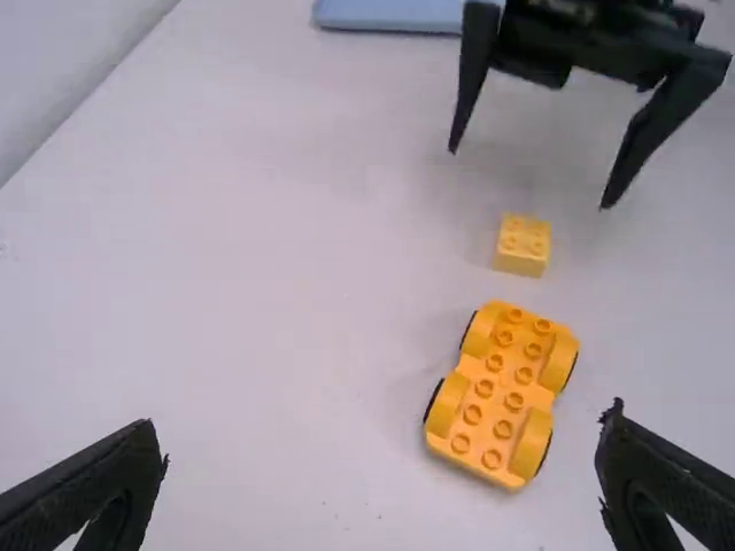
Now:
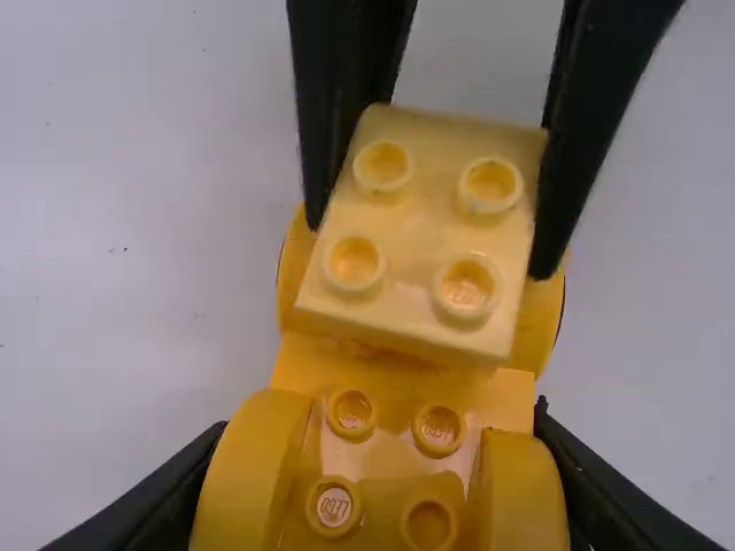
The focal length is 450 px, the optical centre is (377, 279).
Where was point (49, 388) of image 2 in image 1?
[333, 334]
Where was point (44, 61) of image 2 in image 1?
[294, 195]
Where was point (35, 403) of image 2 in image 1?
[329, 339]
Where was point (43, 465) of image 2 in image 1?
[337, 360]
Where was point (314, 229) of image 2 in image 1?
moved
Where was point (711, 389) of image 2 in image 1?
[591, 342]
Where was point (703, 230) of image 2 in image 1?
[597, 281]
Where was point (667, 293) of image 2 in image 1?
[578, 306]
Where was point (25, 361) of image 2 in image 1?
[321, 324]
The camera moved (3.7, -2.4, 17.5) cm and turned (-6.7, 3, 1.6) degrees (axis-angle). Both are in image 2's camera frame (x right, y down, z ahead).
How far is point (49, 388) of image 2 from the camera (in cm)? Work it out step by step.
In image 1: (333, 334)
Lens distortion: small
Corrected for the turn = (333, 334) rotated by (6.7, -3, -1.6) degrees = (310, 283)
Disparity in x = 310 - 49 = 261 px
Pixels from centre = 310 - 377 = -67 px
Depth = (focal length × move right - pixels from centre × move ahead) / disparity = (450 × 3.7 - (-67) × 17.5) / 261 = (1665 - (-1172.5)) / 261 = 2837.5 / 261 = 10.9 cm
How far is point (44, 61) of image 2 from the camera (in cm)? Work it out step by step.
In image 1: (294, 195)
Lens distortion: small
Corrected for the turn = (294, 195) rotated by (6.7, -3, -1.6) degrees = (263, 141)
Disparity in x = 263 - 44 = 219 px
Pixels from centre = 263 - 377 = -114 px
Depth = (focal length × move right - pixels from centre × move ahead) / disparity = (450 × 3.7 - (-114) × 17.5) / 219 = (1665 - (-1995)) / 219 = 3660 / 219 = 16.7 cm
